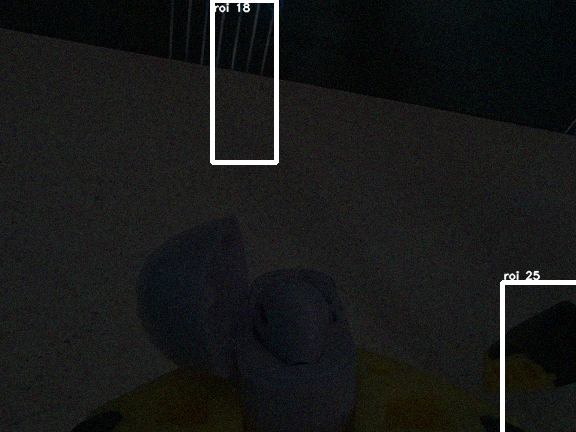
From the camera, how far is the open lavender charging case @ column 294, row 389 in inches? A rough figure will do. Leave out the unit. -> 2
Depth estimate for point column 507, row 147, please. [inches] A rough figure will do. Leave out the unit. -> 21
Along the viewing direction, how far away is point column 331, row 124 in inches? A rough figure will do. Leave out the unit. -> 18
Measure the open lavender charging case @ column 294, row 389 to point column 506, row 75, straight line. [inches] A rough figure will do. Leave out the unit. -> 24
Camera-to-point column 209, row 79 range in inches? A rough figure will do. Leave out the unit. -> 18
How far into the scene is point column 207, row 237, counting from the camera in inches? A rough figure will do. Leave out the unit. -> 3
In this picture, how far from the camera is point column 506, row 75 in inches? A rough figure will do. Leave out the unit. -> 22
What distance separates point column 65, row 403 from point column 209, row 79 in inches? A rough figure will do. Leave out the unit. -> 15
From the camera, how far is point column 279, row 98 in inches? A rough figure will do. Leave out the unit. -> 19
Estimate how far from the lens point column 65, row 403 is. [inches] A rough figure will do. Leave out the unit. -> 8
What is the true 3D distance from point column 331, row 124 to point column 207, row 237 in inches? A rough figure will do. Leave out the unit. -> 16
